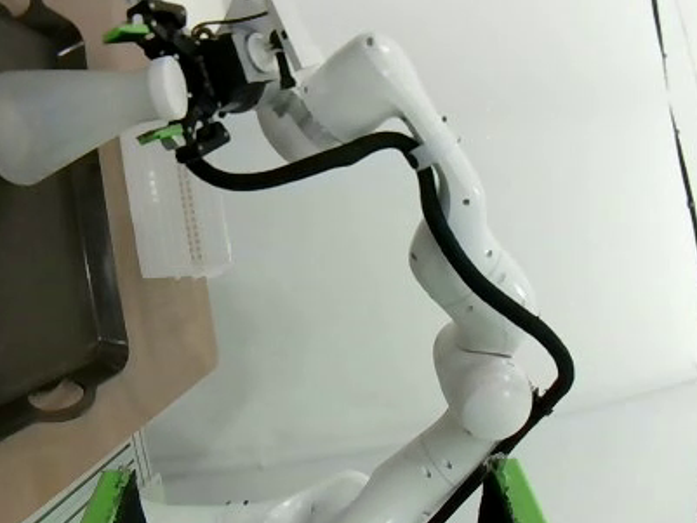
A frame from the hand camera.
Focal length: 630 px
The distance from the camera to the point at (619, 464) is 1.79 m.
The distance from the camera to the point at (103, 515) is 0.11 m.
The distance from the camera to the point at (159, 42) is 0.53 m.
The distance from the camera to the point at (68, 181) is 0.61 m.
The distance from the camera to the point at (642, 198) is 1.67 m.
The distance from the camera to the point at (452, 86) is 1.66 m.
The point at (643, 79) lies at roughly 1.63 m from the camera.
